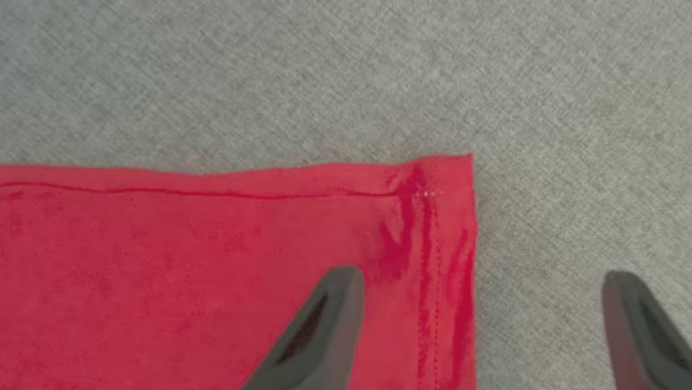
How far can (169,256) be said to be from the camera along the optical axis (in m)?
0.194

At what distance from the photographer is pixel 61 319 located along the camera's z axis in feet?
0.638

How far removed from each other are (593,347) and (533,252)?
0.037 m

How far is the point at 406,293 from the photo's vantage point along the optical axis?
0.182 meters

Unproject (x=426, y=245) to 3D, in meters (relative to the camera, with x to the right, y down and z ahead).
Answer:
(0.024, 0.016, 0.182)

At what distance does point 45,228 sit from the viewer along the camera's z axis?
0.647 feet

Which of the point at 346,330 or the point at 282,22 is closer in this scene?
the point at 346,330

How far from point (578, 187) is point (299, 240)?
0.091m

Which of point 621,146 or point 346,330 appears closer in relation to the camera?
point 346,330

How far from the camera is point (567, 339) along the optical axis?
183mm

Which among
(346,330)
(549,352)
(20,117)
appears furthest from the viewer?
(20,117)

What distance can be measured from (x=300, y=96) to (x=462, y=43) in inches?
2.16

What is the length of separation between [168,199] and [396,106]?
76mm

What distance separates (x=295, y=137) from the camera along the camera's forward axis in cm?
19.6

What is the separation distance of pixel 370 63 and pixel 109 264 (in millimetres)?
101

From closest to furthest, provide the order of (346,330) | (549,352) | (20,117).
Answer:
(346,330) < (549,352) < (20,117)

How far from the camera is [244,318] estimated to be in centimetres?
18.8

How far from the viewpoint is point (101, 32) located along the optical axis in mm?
205

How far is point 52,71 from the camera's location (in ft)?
0.671

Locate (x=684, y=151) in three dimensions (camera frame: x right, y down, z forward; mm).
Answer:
(114, -15, 189)

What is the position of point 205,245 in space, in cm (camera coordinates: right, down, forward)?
(-4.2, 1.6, 19.2)

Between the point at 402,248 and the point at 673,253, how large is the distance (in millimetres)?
91

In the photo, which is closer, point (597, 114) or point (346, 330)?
point (346, 330)
